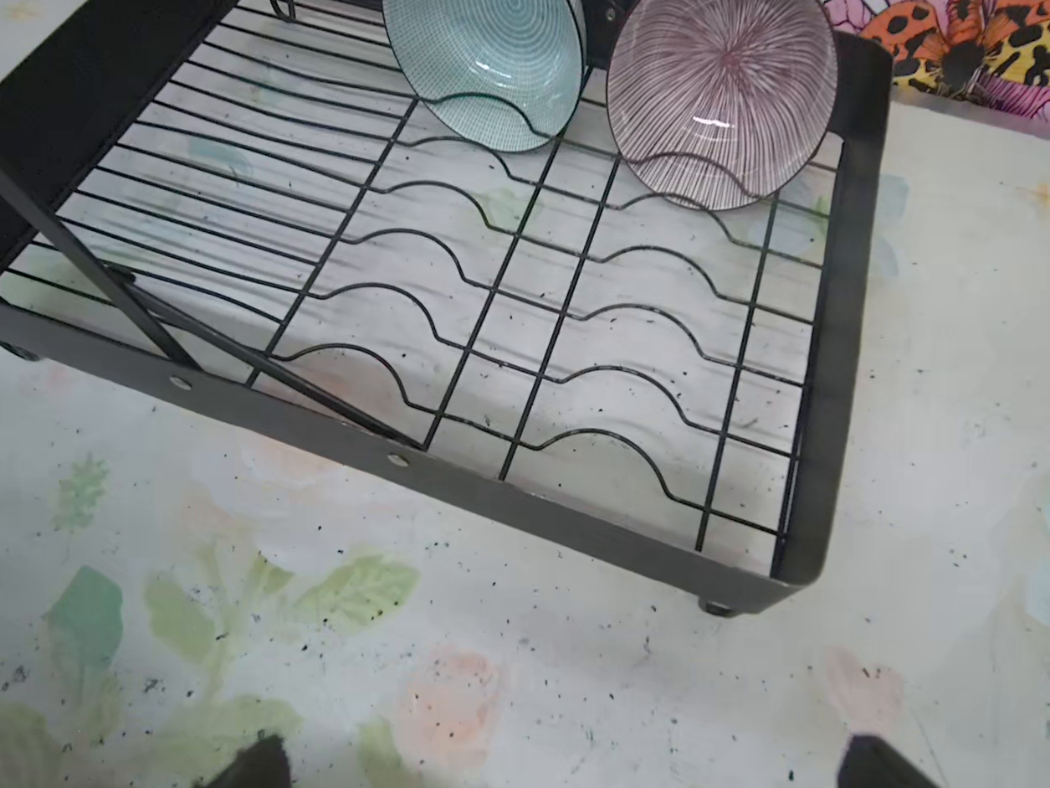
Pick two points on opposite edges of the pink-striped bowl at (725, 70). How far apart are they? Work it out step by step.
Real span ≈ 11.2 cm
Opposite edges: (614, 51), (831, 106)
Apparent span = sqrt((831 - 614)^2 + (106 - 51)^2) = 224 px
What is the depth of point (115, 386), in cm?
28.6
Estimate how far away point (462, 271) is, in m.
0.29
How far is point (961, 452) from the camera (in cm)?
28.5
